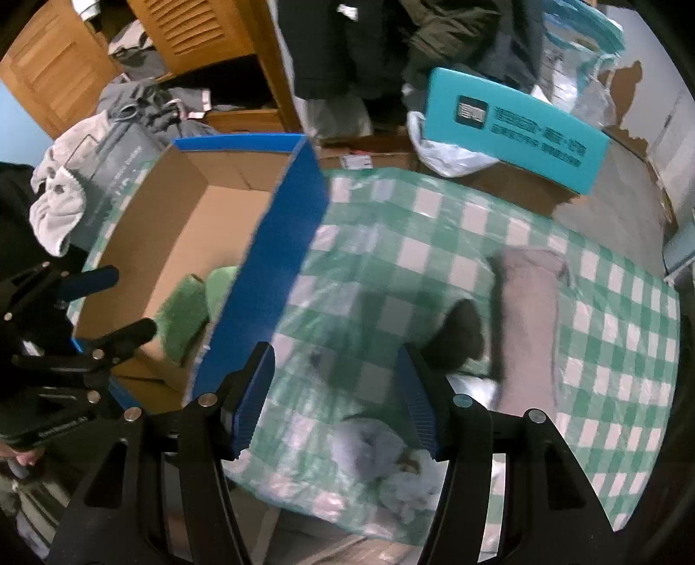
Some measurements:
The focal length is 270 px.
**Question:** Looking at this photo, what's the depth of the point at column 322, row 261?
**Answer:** roughly 11.6 inches

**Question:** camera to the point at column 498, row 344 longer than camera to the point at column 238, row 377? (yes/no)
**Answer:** yes

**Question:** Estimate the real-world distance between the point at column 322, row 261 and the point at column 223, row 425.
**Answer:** roughly 9.4 inches

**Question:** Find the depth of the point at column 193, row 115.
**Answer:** roughly 29.6 inches

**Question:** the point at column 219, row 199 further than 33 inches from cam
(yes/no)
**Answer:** no

